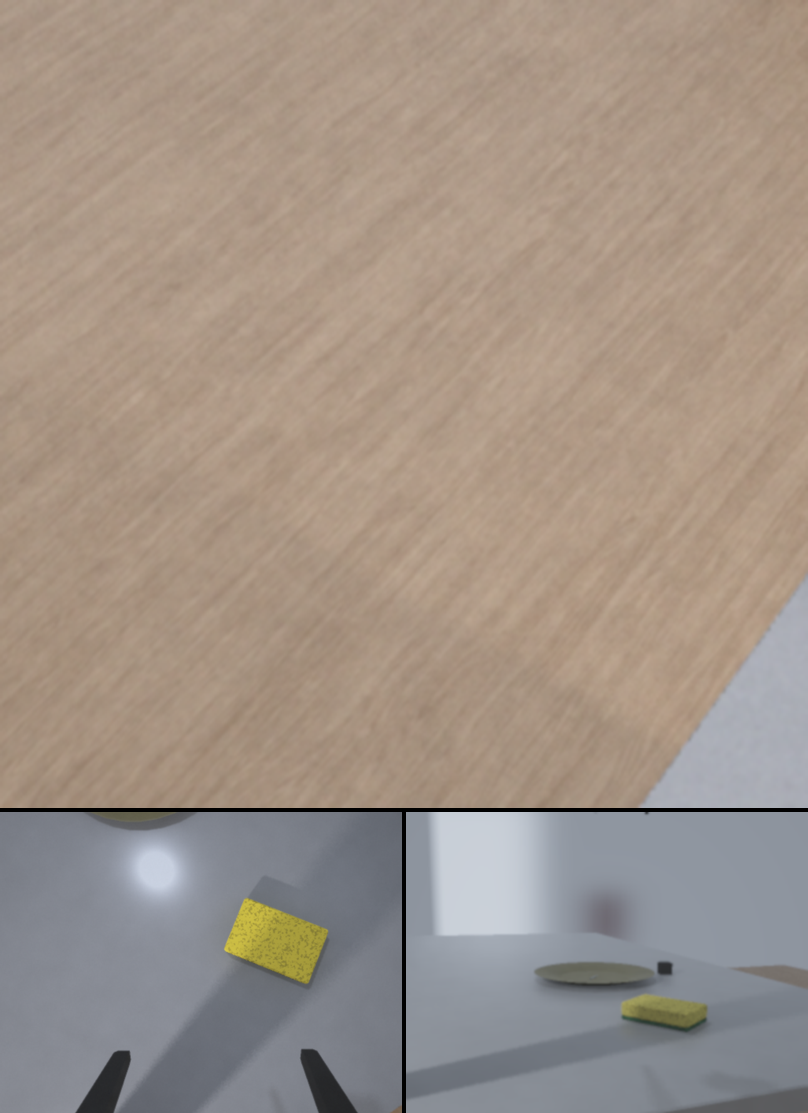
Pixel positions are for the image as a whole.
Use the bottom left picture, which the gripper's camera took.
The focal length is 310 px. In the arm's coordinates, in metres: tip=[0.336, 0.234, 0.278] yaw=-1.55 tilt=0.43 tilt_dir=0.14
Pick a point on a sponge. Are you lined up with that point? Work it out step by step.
Sponge: pixel (276, 940)
Where the gripper would land: (227, 988)
Gap right in the picture ≈ 0.060 m
Gap up in the picture ≈ 0.060 m
Picture right, in the arm's axes = (cos(yaw), sin(yaw)) = (cos(-1.55), sin(-1.55)) = (0.021, -1.000)
Picture up, in the arm's axes = (-sin(yaw), cos(yaw)) = (1.000, 0.021)
Move = gap right · picture right + gap up · picture up = 0.060 · (0.021, -1.000) + 0.060 · (1.000, 0.021) = (0.061, -0.059) m
Goal = tip + move = (0.336, 0.234) + (0.061, -0.059) = (0.397, 0.175) m
Distance to move = √(0.061² + (-0.059)²) = 0.085 m
Lined up (within 0.02 m)? 0.085 ≥ 0.02, so no
